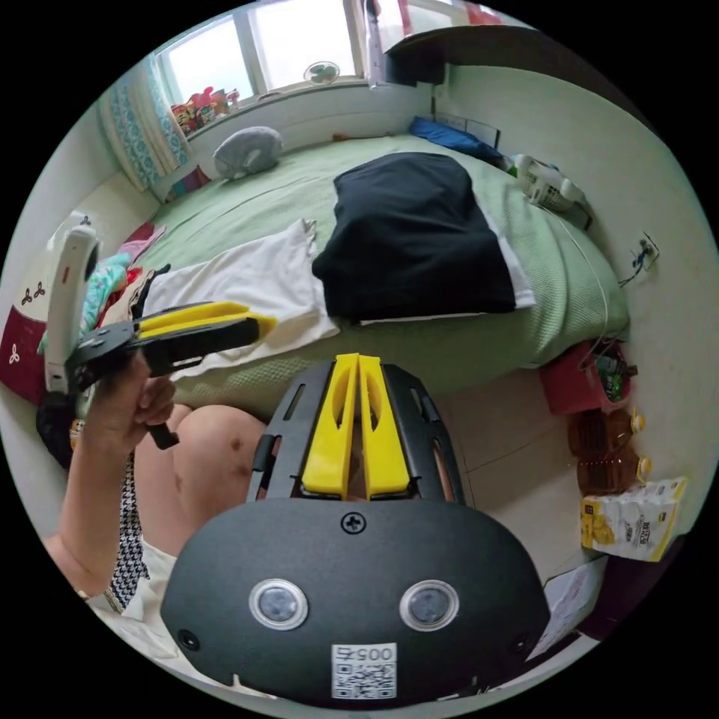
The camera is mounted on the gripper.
Report the point-to-point distance between the folded black garment seen at (x=419, y=232) and the shirt seen at (x=255, y=281). Report lengths in centimetres. Leave out the unit.
Answer: 34.7
Report the point-to-point distance between point (x=302, y=296) and point (x=246, y=404). Report lengths in centimetres. Leave out the unit.
Answer: 22.7
Report the point-to-point distance between point (x=242, y=398) and point (x=465, y=208). Report lengths in centimetres. Leave out the unit.
Answer: 55.0
Report the point-to-point distance between point (x=328, y=231) and point (x=419, y=222). Report lengths in centimetres. Leave out the unit.
Answer: 24.5
Camera distance of point (x=242, y=398) (centimetres)? Leave out the unit.
Answer: 35.4
Say the depth of the shirt seen at (x=255, y=281). Report lengths in centimetres. Leave out the unit.
Answer: 40.3
